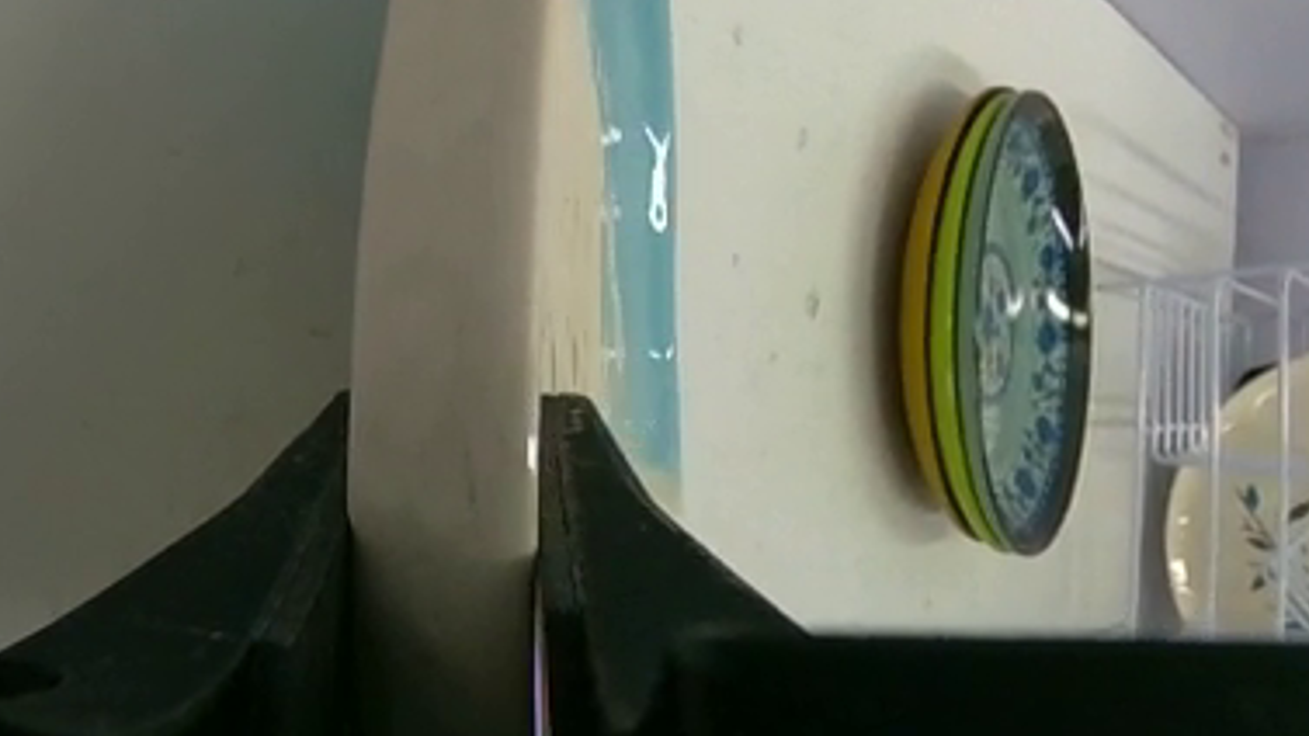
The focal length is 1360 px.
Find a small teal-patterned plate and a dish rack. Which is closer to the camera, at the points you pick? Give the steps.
Small teal-patterned plate: pixel (1029, 272), depth ≈ 48.2 cm
Dish rack: pixel (1199, 338), depth ≈ 74.9 cm
Depths: 48.2 < 74.9
Closer to the camera: small teal-patterned plate
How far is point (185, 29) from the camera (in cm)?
20.1
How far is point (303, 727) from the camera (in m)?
0.096
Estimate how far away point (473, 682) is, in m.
0.102
